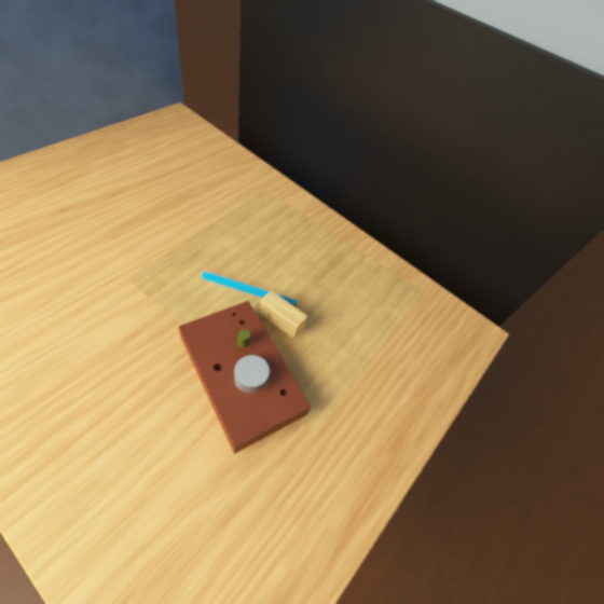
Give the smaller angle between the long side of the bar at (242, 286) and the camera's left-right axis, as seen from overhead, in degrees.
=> 15 deg.
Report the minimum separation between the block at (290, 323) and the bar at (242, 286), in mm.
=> 8 mm.
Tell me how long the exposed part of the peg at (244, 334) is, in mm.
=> 24 mm.
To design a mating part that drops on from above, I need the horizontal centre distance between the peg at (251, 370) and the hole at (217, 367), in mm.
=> 49 mm.
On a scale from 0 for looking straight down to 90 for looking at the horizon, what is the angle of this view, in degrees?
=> 37 deg.
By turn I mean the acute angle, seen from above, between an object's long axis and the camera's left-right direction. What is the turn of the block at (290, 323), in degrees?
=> 36 deg.
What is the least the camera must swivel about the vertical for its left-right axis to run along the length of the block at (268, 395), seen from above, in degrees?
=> 60 deg.
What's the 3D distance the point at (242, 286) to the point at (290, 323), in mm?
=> 118 mm.
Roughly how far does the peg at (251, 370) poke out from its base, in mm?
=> 22 mm.
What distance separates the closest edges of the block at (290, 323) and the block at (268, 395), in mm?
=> 15 mm.
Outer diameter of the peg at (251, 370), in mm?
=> 47 mm.
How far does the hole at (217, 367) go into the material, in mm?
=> 12 mm.
